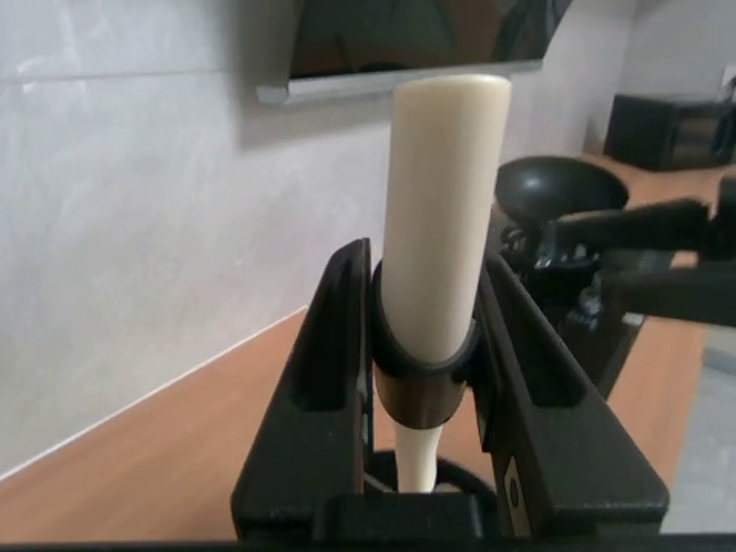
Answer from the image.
How far does the point at column 218, row 327 lie from the point of view of this shot in cm? A rough figure will do. Answer in a sentence.

The camera is 72cm from the point at column 218, row 327.

Range to the point at column 250, row 69 in cm? A rough figure will do. Answer in a sentence.

I'd estimate 61cm.

distance camera the point at column 216, row 275
(in cm) A rough figure will do. Tell me briefly.

69cm from the camera.

What distance separates the point at column 683, row 169 from the camera in cm? A rough figure will do. Answer in a sentence.

That's 140cm.

